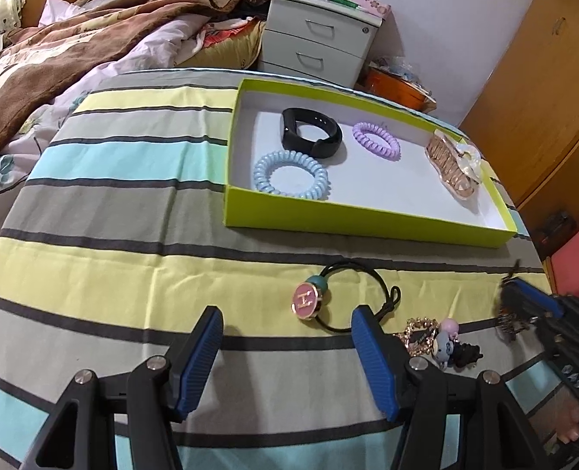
camera-nearest of the gold hairpin @ [420, 333] and the nightstand @ [321, 40]:
gold hairpin
the green box @ [359, 221] depth from viewpoint (mm):
161
less depth (the surface at [450, 314] vs the pink charm @ [308, 299]):
pink charm @ [308, 299]
camera depth of the surface at [270, 104] (mm):
237
real distance the nightstand @ [321, 40] to the green box @ [359, 221] (mm):
899
the surface at [165, 286] z distance from camera (mm):
130
the surface at [381, 64] vs the surface at [355, 299] nearer:
surface at [355, 299]
the surface at [231, 189] depth estimate (mm):
134
